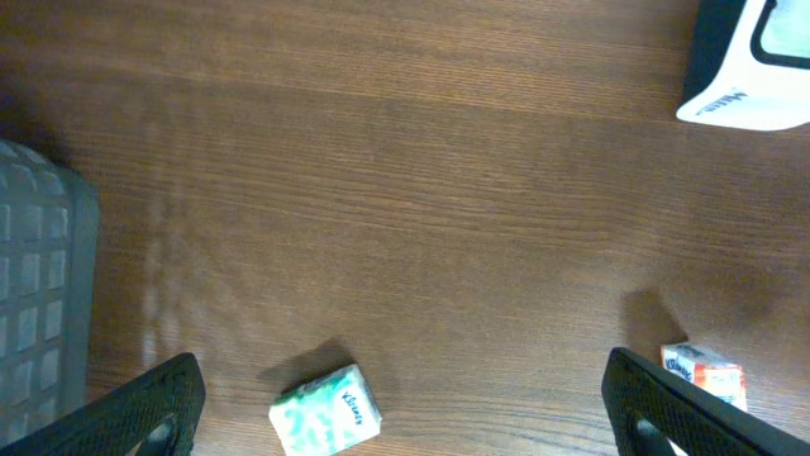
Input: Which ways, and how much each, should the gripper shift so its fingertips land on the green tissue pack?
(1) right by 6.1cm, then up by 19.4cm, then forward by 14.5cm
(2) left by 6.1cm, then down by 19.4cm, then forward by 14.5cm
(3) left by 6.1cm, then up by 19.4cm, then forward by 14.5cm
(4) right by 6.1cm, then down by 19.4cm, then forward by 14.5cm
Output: (2) left by 6.1cm, then down by 19.4cm, then forward by 14.5cm
